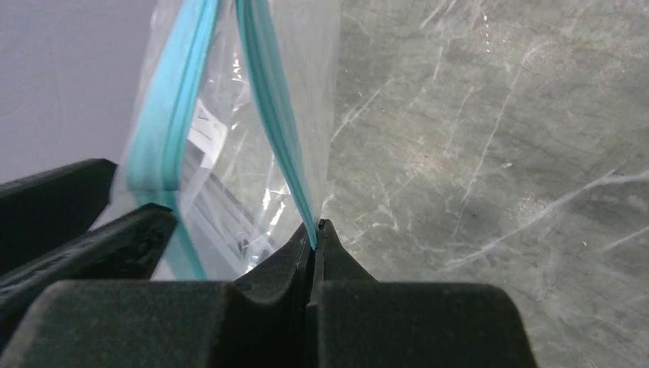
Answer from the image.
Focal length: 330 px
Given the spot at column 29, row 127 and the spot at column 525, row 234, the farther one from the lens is the spot at column 29, row 127.
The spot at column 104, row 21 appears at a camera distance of 0.33 meters.
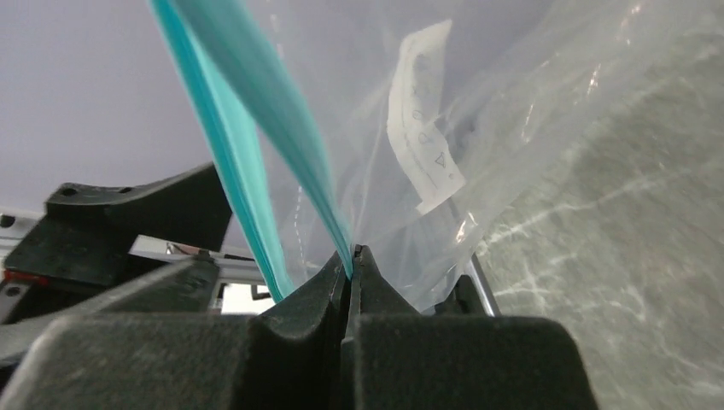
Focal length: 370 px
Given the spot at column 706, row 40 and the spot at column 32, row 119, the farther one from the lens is the spot at column 32, row 119.
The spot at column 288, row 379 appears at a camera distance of 0.05 meters.
